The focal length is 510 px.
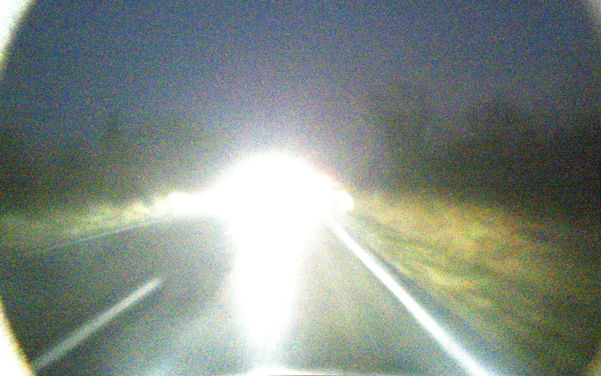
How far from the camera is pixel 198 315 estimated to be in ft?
19.6

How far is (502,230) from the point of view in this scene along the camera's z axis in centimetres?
1302

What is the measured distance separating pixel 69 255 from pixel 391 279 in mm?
6962

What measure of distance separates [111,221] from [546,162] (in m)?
16.0

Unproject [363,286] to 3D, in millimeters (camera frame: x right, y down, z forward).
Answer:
(896, 1492, 7771)

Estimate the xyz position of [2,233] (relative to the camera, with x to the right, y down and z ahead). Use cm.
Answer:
(-904, 137, 1507)

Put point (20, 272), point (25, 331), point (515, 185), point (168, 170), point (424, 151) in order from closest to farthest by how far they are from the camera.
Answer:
point (25, 331) < point (20, 272) < point (515, 185) < point (424, 151) < point (168, 170)

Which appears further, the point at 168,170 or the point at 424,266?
the point at 168,170

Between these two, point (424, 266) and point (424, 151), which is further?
point (424, 151)

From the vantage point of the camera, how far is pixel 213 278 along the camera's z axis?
8.30 meters

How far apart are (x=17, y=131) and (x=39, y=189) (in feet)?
7.01

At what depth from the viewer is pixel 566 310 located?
685 cm

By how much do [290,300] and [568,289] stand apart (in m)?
4.69

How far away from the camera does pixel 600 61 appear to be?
9.13 metres

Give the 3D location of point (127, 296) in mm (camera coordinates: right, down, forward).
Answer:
(-2421, 1449, 6877)

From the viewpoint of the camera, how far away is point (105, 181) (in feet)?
85.7

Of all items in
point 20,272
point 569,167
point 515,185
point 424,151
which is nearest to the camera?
point 20,272

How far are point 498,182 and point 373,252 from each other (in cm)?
386

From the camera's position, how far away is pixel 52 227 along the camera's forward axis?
59.8 ft

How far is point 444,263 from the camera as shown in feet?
34.0

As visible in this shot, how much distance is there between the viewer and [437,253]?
12.3m

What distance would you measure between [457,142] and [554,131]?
8524 mm

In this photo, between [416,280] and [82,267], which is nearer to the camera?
[416,280]
